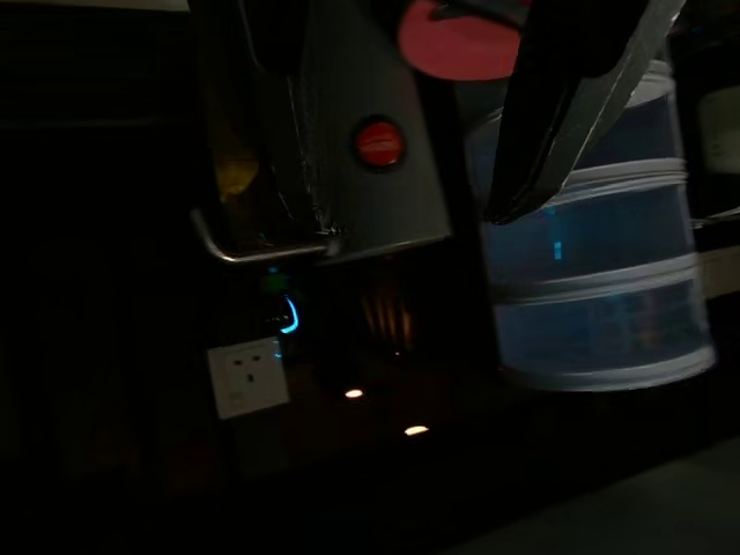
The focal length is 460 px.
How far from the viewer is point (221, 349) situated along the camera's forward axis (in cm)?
52.1

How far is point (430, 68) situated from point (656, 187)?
257 mm

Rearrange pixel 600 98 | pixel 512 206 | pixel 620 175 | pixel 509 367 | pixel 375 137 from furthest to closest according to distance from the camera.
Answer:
pixel 509 367 → pixel 620 175 → pixel 375 137 → pixel 512 206 → pixel 600 98

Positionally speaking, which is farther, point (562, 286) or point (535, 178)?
point (562, 286)

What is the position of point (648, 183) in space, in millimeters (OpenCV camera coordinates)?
(273, -99, 443)

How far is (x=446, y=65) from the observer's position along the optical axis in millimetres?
411

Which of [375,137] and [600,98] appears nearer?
[600,98]

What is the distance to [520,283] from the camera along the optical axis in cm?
49.2

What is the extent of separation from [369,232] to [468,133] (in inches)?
9.09

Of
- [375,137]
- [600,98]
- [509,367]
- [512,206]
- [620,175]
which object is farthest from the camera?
[509,367]

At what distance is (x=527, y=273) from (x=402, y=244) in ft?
0.61

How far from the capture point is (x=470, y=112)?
0.52 m

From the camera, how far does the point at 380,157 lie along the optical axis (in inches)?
14.51

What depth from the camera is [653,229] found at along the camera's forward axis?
17.90 inches

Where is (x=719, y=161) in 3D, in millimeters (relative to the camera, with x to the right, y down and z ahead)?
(474, -167, 610)

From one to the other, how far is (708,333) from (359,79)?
1.345 ft

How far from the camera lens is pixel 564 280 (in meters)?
0.46

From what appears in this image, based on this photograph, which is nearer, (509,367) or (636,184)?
(636,184)

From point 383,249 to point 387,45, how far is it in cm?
16.9

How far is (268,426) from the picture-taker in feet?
1.75

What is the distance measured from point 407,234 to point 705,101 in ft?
1.76

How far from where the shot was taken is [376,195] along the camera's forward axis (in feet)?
1.21

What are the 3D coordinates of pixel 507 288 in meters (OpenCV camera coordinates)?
(0.153, 0.004, 0.506)
